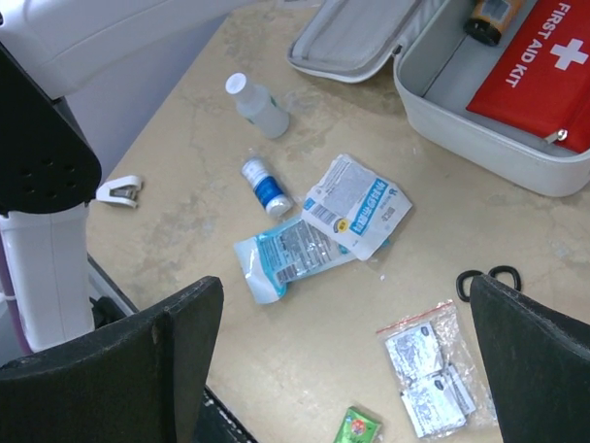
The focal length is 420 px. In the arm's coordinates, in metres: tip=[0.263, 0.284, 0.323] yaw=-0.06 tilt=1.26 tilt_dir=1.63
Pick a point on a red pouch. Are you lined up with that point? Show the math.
Red pouch: at (573, 58)
Spot straight below the gripper: (454, 353)
Error right in the image ≈ 0.150 m
Error up in the image ≈ 0.292 m
Image right, in the arm's axes = (cos(yaw), sin(yaw)) = (cos(-0.06), sin(-0.06)) = (0.998, -0.060)
Image up, in the arm's axes = (-sin(yaw), cos(yaw)) = (0.060, 0.998)
Move = error right * image right + error up * image up = 0.150 * (0.998, -0.060) + 0.292 * (0.060, 0.998) = (0.167, 0.282) m
New position = tip + move = (0.263, 0.284) + (0.167, 0.282) = (0.430, 0.566) m
Distance to move = sqrt(0.167^2 + 0.282^2) = 0.328 m
Lined up (within 0.02 m)? 0.328 >= 0.02, so no
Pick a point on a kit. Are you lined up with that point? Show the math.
Kit: at (361, 33)
Spot straight below the gripper: (454, 353)
Error right in the image ≈ -0.067 m
Error up in the image ≈ 0.356 m
Image right, in the arm's axes = (cos(yaw), sin(yaw)) = (cos(-0.06), sin(-0.06)) = (0.998, -0.060)
Image up, in the arm's axes = (-sin(yaw), cos(yaw)) = (0.060, 0.998)
Move = error right * image right + error up * image up = -0.067 * (0.998, -0.060) + 0.356 * (0.060, 0.998) = (-0.046, 0.359) m
New position = tip + move = (0.263, 0.284) + (-0.046, 0.359) = (0.217, 0.643) m
Distance to move = sqrt((-0.046)^2 + 0.359^2) = 0.362 m
Lined up (within 0.02 m)? 0.362 >= 0.02, so no
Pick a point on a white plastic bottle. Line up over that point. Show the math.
White plastic bottle: at (258, 107)
Spot straight below the gripper: (454, 353)
Error right in the image ≈ -0.205 m
Error up in the image ≈ 0.293 m
Image right, in the arm's axes = (cos(yaw), sin(yaw)) = (cos(-0.06), sin(-0.06)) = (0.998, -0.060)
Image up, in the arm's axes = (-sin(yaw), cos(yaw)) = (0.060, 0.998)
Move = error right * image right + error up * image up = -0.205 * (0.998, -0.060) + 0.293 * (0.060, 0.998) = (-0.187, 0.305) m
New position = tip + move = (0.263, 0.284) + (-0.187, 0.305) = (0.076, 0.589) m
Distance to move = sqrt((-0.187)^2 + 0.305^2) = 0.358 m
Lined up already (within 0.02 m)? 0.358 >= 0.02, so no
